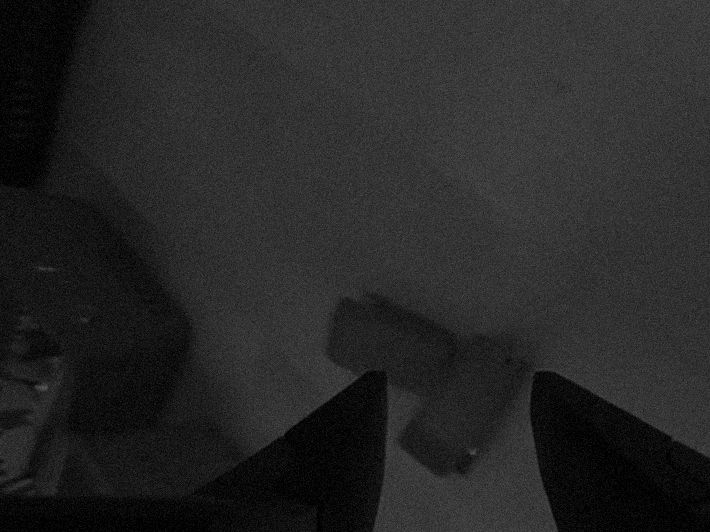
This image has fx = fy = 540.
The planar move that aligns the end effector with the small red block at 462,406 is 0.3 centimetres to the right and 1.6 centimetres down.
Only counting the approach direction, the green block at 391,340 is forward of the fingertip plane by 4.3 centimetres.
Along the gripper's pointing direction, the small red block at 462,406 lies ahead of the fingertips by 2.2 centimetres.
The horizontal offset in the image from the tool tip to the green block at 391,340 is 1.5 centimetres to the left.
